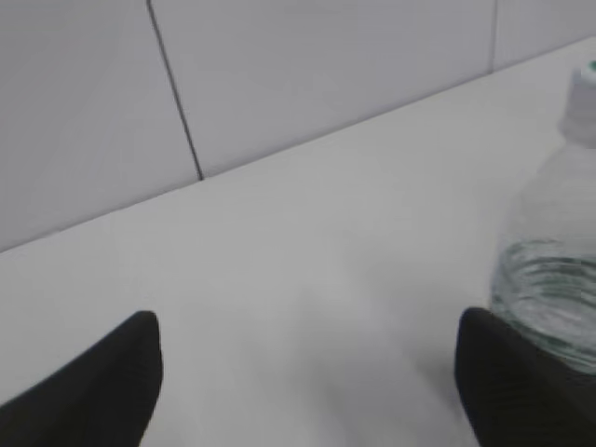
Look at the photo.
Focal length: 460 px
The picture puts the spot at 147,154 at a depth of 46 centimetres.
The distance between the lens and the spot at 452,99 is 56 centimetres.
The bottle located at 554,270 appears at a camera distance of 16 centimetres.
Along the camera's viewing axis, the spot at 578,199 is 15 centimetres out.
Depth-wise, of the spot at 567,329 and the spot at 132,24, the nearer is the spot at 567,329.
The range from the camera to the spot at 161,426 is 25 centimetres.
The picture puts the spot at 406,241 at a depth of 35 centimetres.
